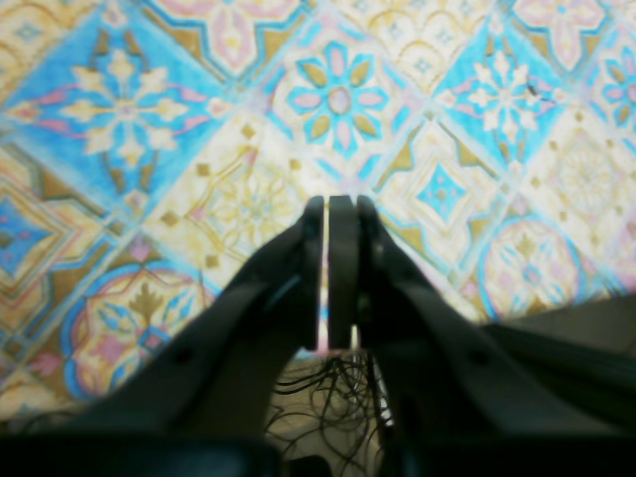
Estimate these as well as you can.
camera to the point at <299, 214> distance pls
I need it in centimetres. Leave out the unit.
21.5
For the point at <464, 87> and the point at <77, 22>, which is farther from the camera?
point at <464, 87>
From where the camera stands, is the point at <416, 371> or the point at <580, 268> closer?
point at <416, 371>
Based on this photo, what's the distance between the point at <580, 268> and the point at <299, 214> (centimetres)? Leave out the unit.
20.7
